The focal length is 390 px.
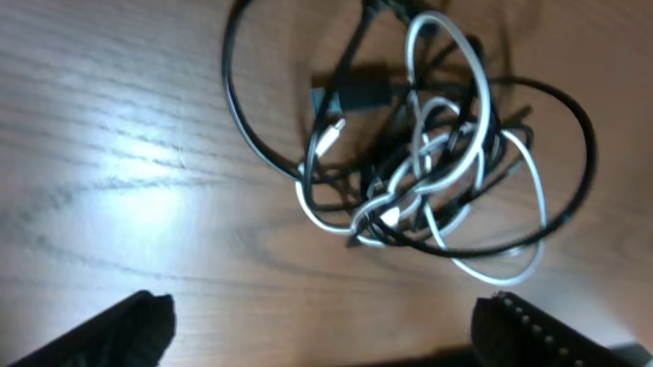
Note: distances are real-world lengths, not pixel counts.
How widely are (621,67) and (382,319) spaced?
0.265 metres

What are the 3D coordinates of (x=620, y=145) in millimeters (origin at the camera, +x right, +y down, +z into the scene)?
(246, -32, 322)

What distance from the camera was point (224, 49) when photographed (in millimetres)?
164

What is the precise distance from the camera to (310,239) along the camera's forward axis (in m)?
0.252

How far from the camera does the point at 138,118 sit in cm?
16.8

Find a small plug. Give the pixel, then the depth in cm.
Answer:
(342, 98), 19.5 cm

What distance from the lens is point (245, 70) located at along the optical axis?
0.173 meters

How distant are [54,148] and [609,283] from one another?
613 millimetres

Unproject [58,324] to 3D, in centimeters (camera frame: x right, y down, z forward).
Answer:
(-15.2, 8.0, 21.9)

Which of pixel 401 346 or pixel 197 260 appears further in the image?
pixel 401 346

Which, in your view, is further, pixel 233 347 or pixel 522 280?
pixel 522 280

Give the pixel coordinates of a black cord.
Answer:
[240, 116]

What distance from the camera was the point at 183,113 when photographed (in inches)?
6.86

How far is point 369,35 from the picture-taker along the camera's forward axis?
7.26 inches

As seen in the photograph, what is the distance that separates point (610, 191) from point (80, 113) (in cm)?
42.2

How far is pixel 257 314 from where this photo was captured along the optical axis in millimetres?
279

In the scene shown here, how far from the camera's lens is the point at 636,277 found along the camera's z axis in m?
0.535

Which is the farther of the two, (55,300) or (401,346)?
(401,346)

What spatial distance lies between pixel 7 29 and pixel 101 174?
0.066m

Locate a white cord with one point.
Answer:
[484, 107]
